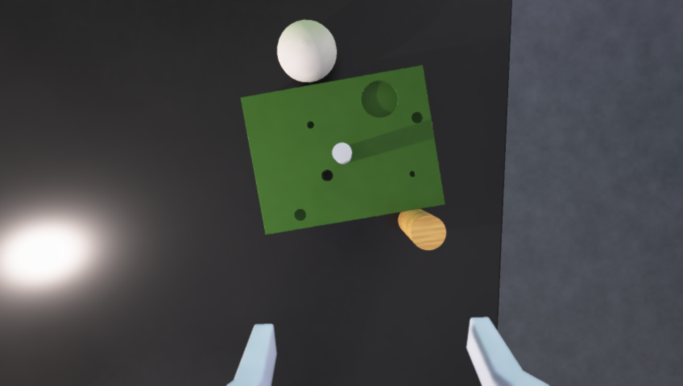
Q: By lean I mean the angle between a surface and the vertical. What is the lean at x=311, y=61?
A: 54°
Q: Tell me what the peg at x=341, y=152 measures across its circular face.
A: 0.6 inches
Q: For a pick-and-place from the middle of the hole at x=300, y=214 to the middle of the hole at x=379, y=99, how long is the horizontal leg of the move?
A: 5.3 inches
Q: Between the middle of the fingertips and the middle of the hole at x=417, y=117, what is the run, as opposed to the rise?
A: 4.8 inches
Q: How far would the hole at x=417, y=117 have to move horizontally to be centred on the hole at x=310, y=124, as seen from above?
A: 4.0 inches
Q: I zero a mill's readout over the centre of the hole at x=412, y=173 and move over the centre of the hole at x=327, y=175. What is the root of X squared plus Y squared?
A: 3.2 inches
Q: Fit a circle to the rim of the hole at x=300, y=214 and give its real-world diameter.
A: 0.5 inches
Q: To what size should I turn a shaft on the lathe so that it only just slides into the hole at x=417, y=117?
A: 0.4 inches
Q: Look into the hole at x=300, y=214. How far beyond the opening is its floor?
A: 0.2 inches
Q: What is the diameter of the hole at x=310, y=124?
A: 0.3 inches
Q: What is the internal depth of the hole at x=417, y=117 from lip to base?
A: 0.3 inches
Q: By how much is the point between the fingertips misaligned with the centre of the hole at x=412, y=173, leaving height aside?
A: 3.0 inches
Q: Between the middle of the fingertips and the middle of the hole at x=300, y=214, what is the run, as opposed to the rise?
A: 2.3 inches
